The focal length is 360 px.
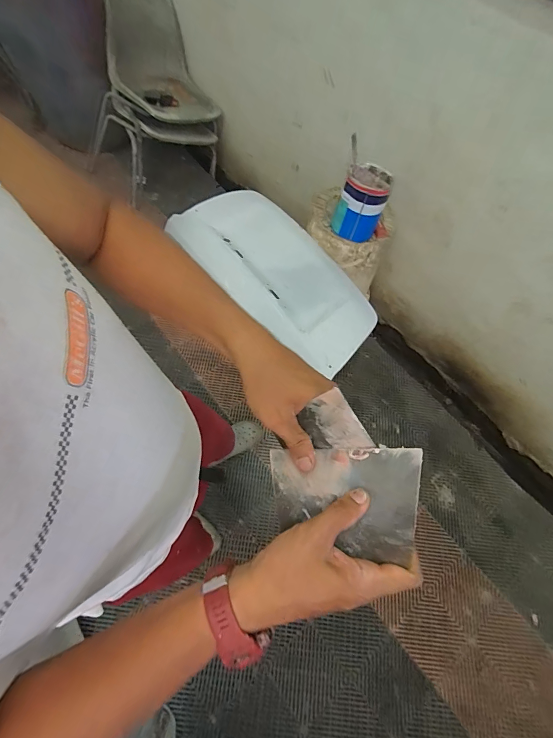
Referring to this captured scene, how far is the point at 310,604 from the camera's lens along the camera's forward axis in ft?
0.911

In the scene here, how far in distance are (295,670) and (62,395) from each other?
1.366 m

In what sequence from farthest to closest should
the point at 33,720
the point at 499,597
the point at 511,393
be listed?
the point at 511,393 → the point at 499,597 → the point at 33,720

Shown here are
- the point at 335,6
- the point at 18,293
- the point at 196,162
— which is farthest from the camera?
the point at 196,162

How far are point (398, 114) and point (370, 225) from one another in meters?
0.326

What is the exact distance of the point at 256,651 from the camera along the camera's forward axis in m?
0.288

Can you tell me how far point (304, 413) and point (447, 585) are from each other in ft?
4.456

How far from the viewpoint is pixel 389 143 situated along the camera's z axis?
1213 millimetres

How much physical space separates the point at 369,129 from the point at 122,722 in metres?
1.516

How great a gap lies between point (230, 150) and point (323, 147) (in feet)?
2.595

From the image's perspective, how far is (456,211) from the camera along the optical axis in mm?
1189

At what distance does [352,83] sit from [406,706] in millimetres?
2031

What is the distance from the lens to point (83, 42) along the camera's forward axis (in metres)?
1.616

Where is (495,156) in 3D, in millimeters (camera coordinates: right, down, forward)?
(612, -595, 1006)

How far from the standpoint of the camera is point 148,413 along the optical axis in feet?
1.183

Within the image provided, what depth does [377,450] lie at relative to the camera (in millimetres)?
338

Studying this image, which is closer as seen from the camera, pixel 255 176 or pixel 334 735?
pixel 334 735

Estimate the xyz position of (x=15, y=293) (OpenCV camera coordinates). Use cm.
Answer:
(-16.1, -4.6, 22.1)

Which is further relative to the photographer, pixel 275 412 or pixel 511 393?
pixel 511 393

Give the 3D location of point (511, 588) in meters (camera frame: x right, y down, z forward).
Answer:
(0.860, 0.802, 1.315)

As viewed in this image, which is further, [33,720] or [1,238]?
[33,720]

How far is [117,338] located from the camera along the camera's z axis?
0.324 m

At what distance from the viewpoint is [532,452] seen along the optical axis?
1560 millimetres
